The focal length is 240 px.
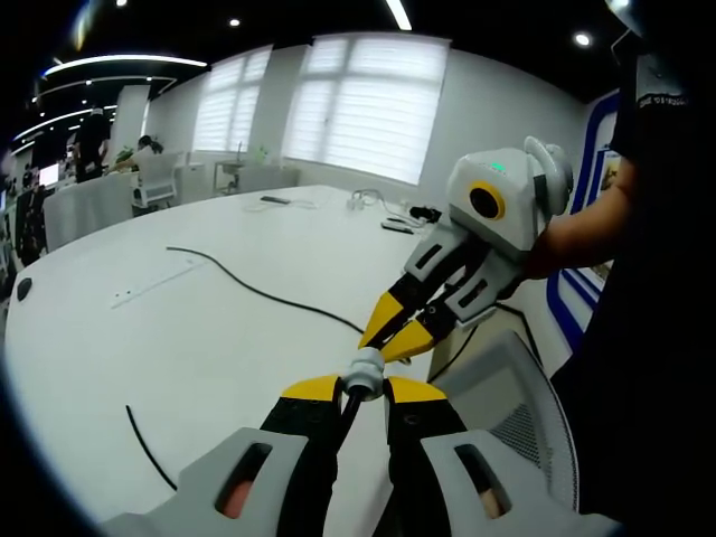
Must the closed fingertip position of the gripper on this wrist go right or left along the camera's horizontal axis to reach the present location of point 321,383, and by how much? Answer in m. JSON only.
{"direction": "left", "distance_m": 0.021}

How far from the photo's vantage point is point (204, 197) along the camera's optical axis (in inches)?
117.82

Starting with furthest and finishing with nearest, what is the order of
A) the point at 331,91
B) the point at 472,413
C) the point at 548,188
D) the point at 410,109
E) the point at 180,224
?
the point at 331,91
the point at 410,109
the point at 180,224
the point at 472,413
the point at 548,188

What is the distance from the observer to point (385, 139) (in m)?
2.254

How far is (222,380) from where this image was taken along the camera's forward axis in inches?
10.61

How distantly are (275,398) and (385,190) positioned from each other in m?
2.392

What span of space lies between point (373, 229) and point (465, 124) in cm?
175.2

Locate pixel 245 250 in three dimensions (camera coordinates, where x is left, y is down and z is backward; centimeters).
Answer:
(34.4, -6.1, -64.0)

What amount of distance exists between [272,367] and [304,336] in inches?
3.68

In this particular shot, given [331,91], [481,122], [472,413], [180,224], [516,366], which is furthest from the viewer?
[331,91]

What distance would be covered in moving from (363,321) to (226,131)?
404.9cm

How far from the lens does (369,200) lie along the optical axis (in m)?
1.837

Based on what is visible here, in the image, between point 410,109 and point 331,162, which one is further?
point 331,162

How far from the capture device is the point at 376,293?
1.938ft

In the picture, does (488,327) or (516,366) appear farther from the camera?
(488,327)

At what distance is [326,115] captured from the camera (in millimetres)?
2360

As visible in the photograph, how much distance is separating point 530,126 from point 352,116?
6.321ft

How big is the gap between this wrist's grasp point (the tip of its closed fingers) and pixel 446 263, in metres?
0.114

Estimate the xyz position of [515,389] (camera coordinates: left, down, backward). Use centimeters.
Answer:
(-18.5, 14.4, -21.6)

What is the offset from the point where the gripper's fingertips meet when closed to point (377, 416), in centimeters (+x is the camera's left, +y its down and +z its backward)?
(-1.8, 14.5, -17.1)

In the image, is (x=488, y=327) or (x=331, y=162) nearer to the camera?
(x=488, y=327)

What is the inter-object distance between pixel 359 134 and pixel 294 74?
4.605 feet

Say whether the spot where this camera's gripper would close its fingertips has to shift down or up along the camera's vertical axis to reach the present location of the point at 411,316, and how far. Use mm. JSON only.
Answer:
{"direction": "up", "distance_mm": 24}

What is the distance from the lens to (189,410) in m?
0.208

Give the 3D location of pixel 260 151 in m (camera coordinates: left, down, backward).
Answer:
(1.432, -1.676, -2.814)

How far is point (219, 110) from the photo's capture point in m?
2.818

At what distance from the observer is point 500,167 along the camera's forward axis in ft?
0.384
